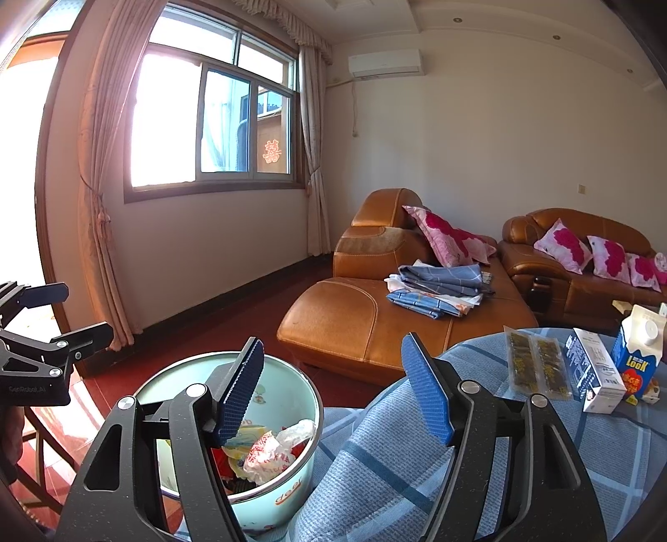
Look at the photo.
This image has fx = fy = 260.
### Next: pixel x=447, y=390 or the white air conditioner, which is closer to the camera?
Pixel x=447, y=390.

### Length of the straight line joining pixel x=409, y=479 and pixel x=206, y=264?
Around 179cm.

### Where in the image do you see a smooth orange leather sofa, and how far from the camera (in cm)?
x=375, y=317, 90cm

### What depth would a depth sensor at the camera report for pixel x=497, y=283?
Around 114cm.

